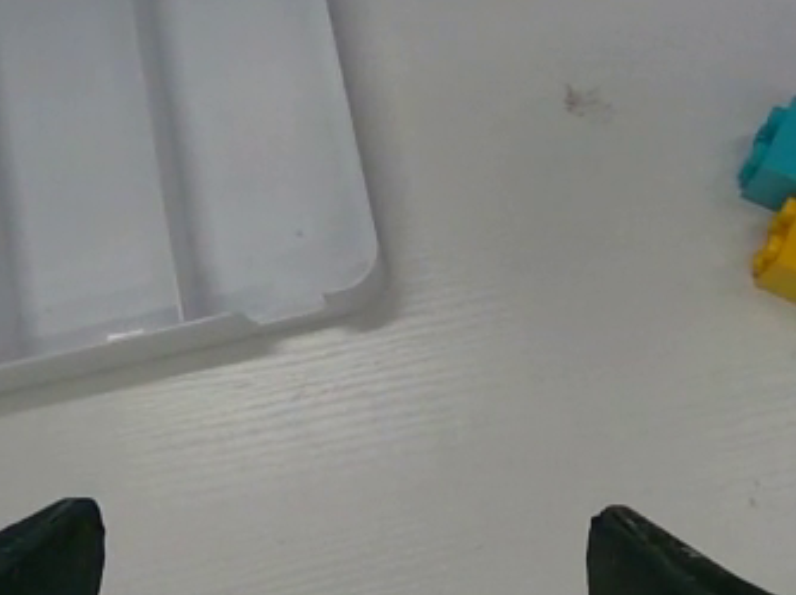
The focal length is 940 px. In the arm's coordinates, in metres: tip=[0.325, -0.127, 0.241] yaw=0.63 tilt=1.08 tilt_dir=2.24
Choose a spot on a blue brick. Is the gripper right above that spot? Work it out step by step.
Blue brick: pixel (792, 141)
Going straight down, the gripper lands at: (410, 567)
Offset right in the image ≈ 0.145 m
Offset up in the image ≈ 0.154 m
Image right, in the arm's axes = (cos(yaw), sin(yaw)) = (cos(0.63), sin(0.63)) = (0.808, 0.589)
Image up, in the arm's axes = (-sin(yaw), cos(yaw)) = (-0.589, 0.808)
Move = offset right × image right + offset up × image up = 0.145 × (0.808, 0.589) + 0.154 × (-0.589, 0.808) = (0.026, 0.210) m
Target = tip + move = (0.325, -0.127) + (0.026, 0.210) = (0.351, 0.083) m
Distance to move = √(0.026² + 0.210²) = 0.212 m
Lined up (within 0.02 m)? 0.212 ≥ 0.02, so no
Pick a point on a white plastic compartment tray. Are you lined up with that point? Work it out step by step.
White plastic compartment tray: pixel (86, 10)
Going straight down, the gripper lands at: (410, 567)
Offset right in the image ≈ -0.144 m
Offset up in the image ≈ 0.250 m
Image right, in the arm's axes = (cos(yaw), sin(yaw)) = (cos(0.63), sin(0.63)) = (0.808, 0.589)
Image up, in the arm's axes = (-sin(yaw), cos(yaw)) = (-0.589, 0.808)
Move = offset right × image right + offset up × image up = -0.144 × (0.808, 0.589) + 0.250 × (-0.589, 0.808) = (-0.264, 0.117) m
Target = tip + move = (0.325, -0.127) + (-0.264, 0.117) = (0.061, -0.010) m
Distance to move = √((-0.264)² + 0.117²) = 0.289 m
Lined up (within 0.02 m)? 0.289 ≥ 0.02, so no
